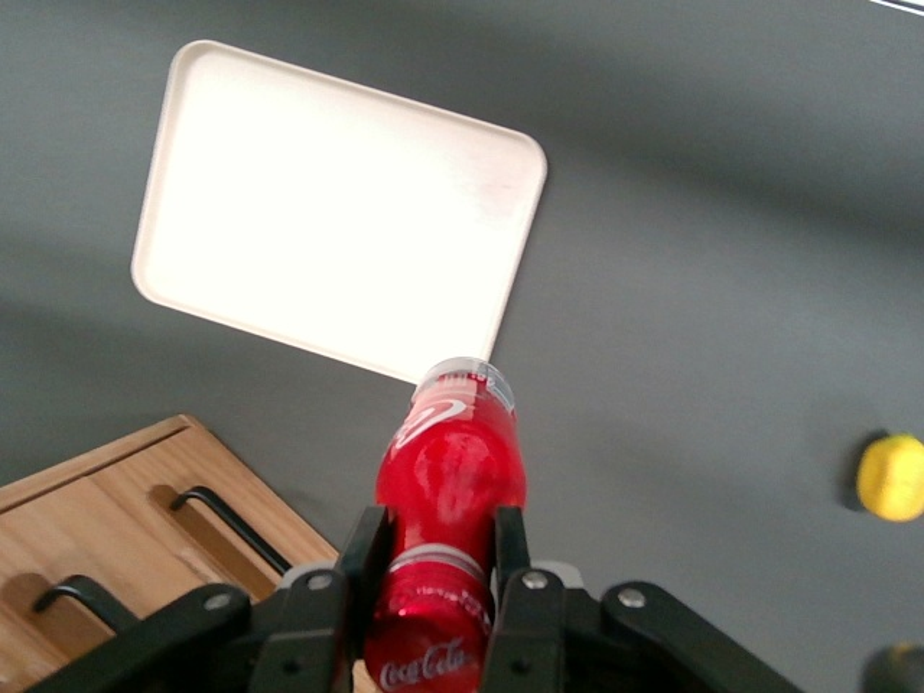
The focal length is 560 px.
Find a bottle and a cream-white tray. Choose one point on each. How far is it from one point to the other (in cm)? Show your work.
Bottle: at (452, 471), depth ≈ 16.0 cm
Cream-white tray: at (325, 210), depth ≈ 56.2 cm
Offset in the image plane ≈ 22.4 cm
Depth offset = 56.2 − 16.0 = 40.2 cm
Total distance = √(offset in the image plane² + depth offset²) = √(22.4² + 40.2²) = 46.0 cm
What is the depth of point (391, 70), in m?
0.540
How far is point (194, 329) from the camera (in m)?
0.588
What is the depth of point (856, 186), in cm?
53.0
